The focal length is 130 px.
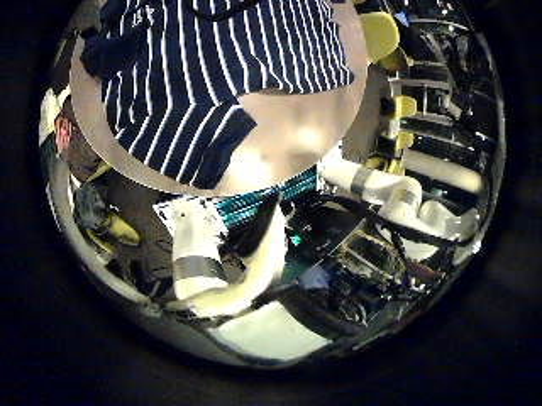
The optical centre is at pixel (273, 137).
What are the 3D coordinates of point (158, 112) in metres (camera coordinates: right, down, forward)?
(-0.155, -0.033, 0.134)

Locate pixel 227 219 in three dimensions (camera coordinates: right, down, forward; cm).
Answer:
(-12.0, 21.8, 29.3)

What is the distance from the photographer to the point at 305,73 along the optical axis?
0.24 meters

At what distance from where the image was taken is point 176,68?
13.4cm

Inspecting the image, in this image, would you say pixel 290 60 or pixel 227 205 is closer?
pixel 290 60

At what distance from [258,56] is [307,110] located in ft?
0.49

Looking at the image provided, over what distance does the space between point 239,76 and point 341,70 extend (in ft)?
0.84

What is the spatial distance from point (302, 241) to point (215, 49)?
18.56 inches

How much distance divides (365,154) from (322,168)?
2372mm

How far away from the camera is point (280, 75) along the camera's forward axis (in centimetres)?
21.8

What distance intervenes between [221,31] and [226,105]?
0.12 meters

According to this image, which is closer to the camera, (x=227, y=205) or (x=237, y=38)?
(x=237, y=38)

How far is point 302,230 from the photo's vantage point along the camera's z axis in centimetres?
27.1

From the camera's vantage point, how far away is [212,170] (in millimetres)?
169

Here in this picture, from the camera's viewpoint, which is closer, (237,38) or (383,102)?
(237,38)

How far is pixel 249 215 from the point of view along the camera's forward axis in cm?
32.2

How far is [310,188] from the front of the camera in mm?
423

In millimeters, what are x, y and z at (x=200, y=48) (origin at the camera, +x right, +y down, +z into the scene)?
(-102, -126, 142)

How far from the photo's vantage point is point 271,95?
225 millimetres

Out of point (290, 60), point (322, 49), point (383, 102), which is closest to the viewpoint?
point (290, 60)

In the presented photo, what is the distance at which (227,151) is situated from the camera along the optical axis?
0.19 metres

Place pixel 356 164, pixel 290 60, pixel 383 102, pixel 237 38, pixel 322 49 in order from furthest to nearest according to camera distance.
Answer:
pixel 383 102, pixel 356 164, pixel 322 49, pixel 290 60, pixel 237 38

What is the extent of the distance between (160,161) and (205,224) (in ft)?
0.59
